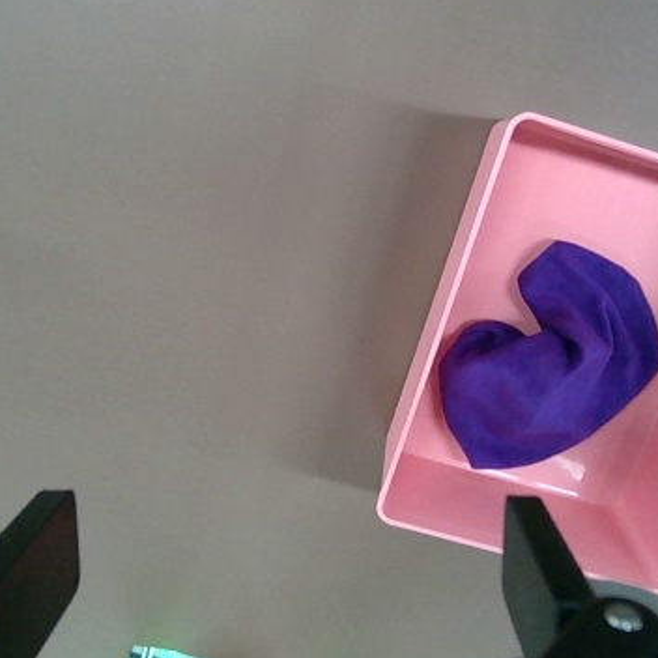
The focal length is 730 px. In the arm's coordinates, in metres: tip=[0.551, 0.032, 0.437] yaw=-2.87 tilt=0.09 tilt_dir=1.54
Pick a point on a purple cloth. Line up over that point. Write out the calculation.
Purple cloth: pixel (522, 395)
Where the gripper would land: (342, 211)
Error right in the picture ≈ 0.142 m
Error up in the picture ≈ -0.142 m
Picture right, in the arm's axes = (cos(yaw), sin(yaw)) = (cos(-2.87), sin(-2.87)) = (-0.963, -0.268)
Picture up, in the arm's axes = (-sin(yaw), cos(yaw)) = (0.268, -0.963)
Move = error right · picture right + error up · picture up = 0.142 · (-0.963, -0.268) + (-0.142) · (0.268, -0.963) = (-0.175, 0.099) m
Target = tip + move = (0.551, 0.032) + (-0.175, 0.099) = (0.376, 0.131) m
Length of the move = √((-0.175)² + 0.099²) = 0.201 m
Lined up to begin with (within 0.02 m)? 0.201 ≥ 0.02, so no
